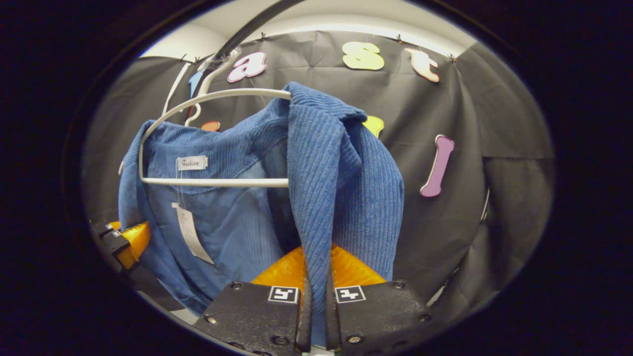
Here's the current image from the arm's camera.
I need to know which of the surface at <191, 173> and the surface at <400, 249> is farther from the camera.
The surface at <400, 249>
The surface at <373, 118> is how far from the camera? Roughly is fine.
~0.52 metres
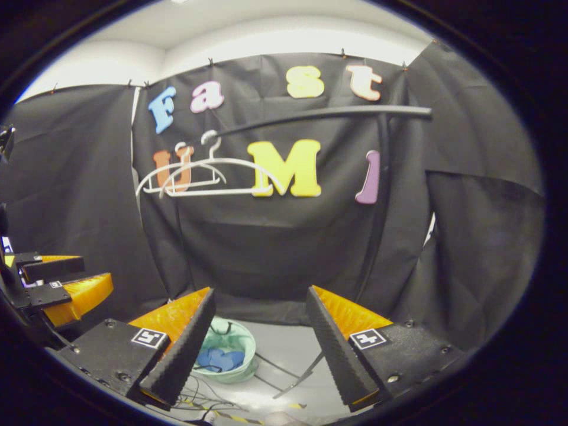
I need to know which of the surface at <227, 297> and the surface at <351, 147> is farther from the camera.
The surface at <227, 297>
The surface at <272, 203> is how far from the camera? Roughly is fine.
~0.94 metres
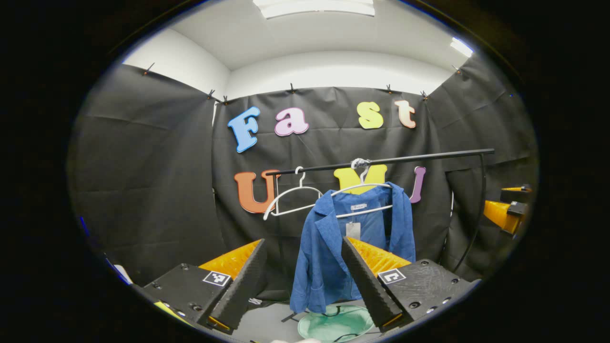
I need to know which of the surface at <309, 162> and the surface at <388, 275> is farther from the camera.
The surface at <309, 162>
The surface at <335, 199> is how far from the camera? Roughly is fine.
~0.46 metres
